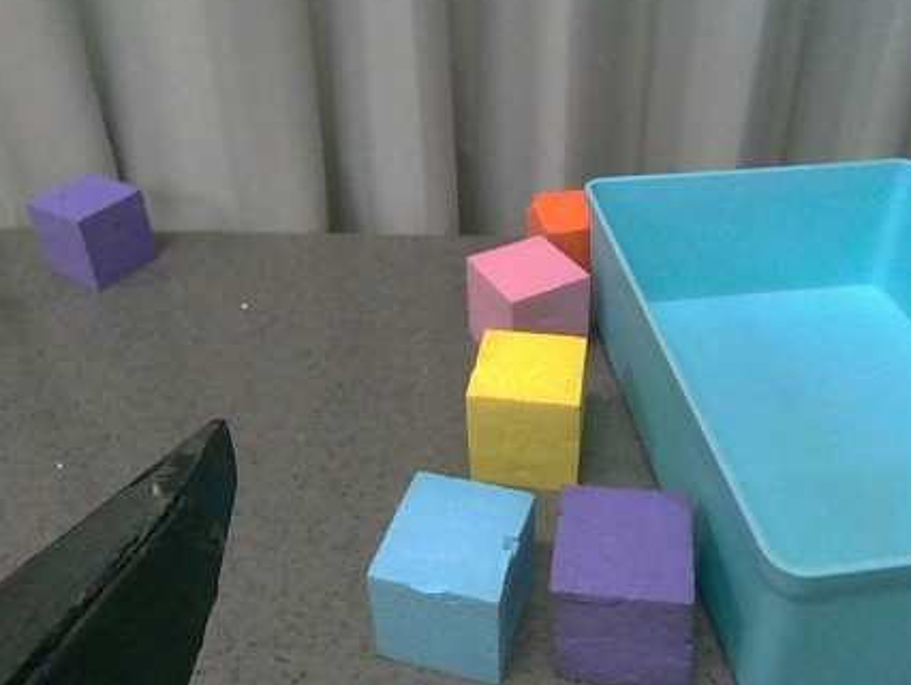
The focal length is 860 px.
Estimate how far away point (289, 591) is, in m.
0.409
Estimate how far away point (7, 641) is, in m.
0.067
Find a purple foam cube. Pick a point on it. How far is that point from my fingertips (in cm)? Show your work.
Where the fingertips would meet: pixel (564, 444), depth ≈ 10.0 cm
Purple foam cube: pixel (625, 585), depth ≈ 34.3 cm
Ahead = object depth − fingertip depth = 34.3 − 10.0 = 24.3 cm
Right of the fingertips ≈ 4.4 cm
Down from the fingertips ≈ 11.2 cm
Total distance = √(ahead² + right² + down²) = √(24.3² + 4.4² + 11.2²) = 27.1 cm
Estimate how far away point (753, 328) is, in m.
0.588
